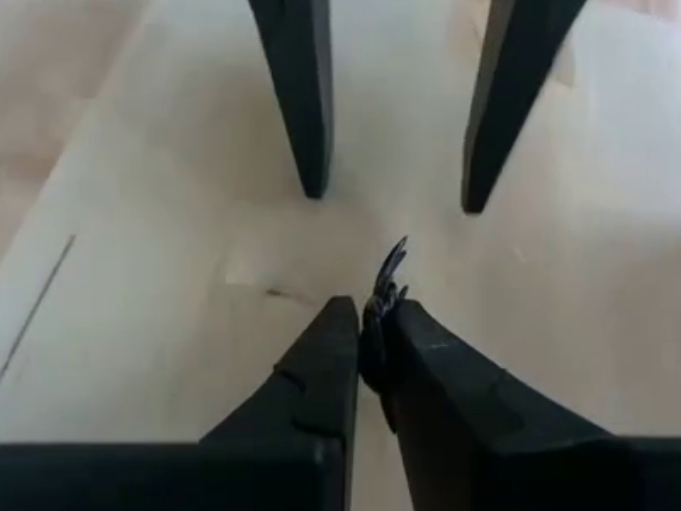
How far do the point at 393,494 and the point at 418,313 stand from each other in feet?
0.126

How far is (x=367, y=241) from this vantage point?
0.444 feet

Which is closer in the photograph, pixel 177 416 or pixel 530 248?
pixel 177 416

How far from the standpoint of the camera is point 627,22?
0.639ft

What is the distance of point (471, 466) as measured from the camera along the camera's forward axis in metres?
0.064

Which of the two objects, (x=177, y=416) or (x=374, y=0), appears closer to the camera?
(x=177, y=416)

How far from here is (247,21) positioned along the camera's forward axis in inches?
6.41

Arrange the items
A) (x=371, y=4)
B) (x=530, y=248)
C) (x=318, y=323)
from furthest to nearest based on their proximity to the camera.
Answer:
(x=371, y=4) → (x=530, y=248) → (x=318, y=323)

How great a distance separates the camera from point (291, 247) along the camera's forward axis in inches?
5.17

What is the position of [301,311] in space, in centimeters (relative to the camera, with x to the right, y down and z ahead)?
(-0.9, 1.2, 12.4)

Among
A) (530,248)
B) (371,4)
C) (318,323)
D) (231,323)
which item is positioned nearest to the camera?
(318,323)

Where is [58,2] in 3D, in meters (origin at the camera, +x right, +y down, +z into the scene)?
(-0.080, -0.072, 0.153)

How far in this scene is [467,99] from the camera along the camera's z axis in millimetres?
163

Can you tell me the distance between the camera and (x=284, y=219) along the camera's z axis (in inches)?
5.28

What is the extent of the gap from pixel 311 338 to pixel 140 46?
0.109 m

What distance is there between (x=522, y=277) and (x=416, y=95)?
61 millimetres

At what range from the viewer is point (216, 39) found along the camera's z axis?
157 mm

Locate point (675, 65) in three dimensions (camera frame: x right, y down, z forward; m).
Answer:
(0.114, -0.065, 0.188)

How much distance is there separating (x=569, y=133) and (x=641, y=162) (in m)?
0.023

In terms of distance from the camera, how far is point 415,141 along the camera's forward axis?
15.3 centimetres

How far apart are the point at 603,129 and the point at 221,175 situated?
0.115 metres

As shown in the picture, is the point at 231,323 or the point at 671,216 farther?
the point at 671,216

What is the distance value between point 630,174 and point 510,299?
0.061m
